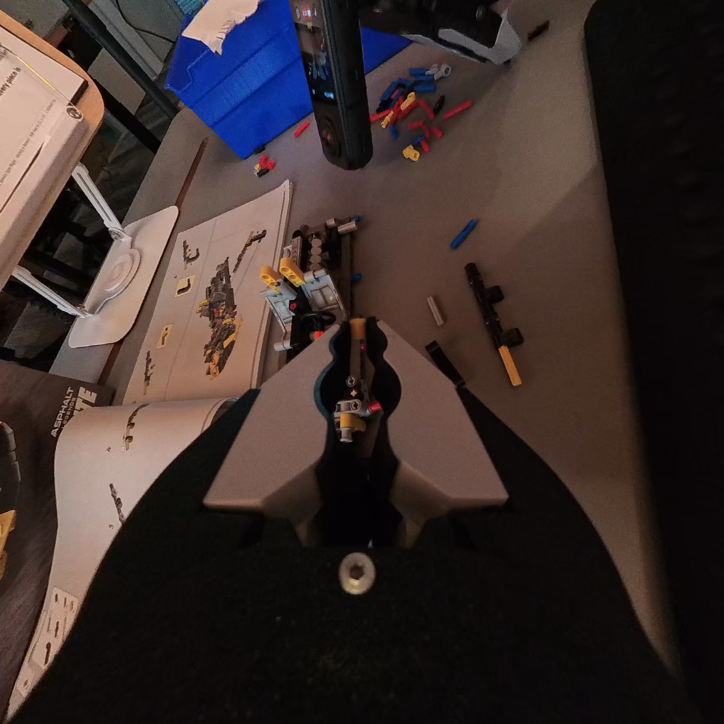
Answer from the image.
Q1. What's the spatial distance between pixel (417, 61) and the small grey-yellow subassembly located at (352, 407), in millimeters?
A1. roughly 377 mm

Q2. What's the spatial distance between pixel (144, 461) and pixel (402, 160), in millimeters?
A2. roughly 331 mm

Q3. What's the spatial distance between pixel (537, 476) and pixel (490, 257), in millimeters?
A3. roughly 172 mm

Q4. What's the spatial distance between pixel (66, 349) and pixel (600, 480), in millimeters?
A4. roughly 637 mm

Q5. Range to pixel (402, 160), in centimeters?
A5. That's 27.7 cm.

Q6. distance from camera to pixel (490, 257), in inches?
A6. About 8.1 in from the camera.

